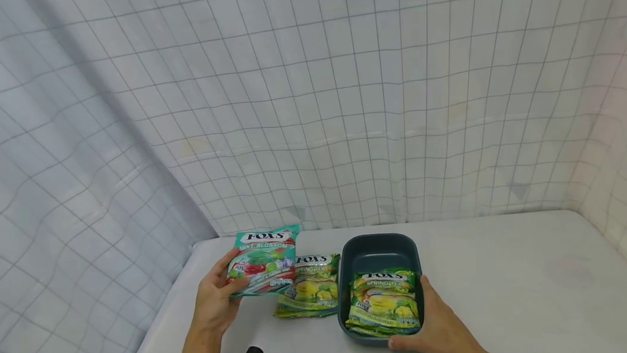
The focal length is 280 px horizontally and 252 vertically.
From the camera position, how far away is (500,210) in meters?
0.698

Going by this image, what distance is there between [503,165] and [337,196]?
0.409 metres

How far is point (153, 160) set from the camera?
0.718 meters

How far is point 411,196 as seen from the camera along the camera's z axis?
695 mm

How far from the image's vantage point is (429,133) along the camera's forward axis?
0.568 meters

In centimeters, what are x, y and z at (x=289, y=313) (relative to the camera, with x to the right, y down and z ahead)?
(-4.7, 31.1, 60.6)

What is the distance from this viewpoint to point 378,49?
1.593 feet

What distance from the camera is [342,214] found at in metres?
0.764

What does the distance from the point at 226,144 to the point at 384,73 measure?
1.246 ft

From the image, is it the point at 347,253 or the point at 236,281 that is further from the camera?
the point at 347,253

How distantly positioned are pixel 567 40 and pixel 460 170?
0.328 meters

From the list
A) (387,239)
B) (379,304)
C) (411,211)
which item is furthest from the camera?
(411,211)

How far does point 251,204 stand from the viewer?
764 mm

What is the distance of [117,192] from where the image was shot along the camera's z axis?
643 mm

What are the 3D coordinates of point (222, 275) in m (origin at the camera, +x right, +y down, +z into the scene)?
(-0.169, 0.206, 0.565)

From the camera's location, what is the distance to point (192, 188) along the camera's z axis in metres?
0.734

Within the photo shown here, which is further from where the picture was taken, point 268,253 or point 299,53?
point 268,253

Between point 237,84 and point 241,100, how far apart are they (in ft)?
0.108

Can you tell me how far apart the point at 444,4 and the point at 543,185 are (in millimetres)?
529

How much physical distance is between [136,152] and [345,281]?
1.844 ft

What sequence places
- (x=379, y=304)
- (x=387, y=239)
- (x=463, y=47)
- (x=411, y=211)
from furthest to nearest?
(x=411, y=211), (x=387, y=239), (x=379, y=304), (x=463, y=47)

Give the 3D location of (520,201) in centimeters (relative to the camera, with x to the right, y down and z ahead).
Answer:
(52.7, 7.2, 67.3)

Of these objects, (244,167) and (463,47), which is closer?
(463,47)
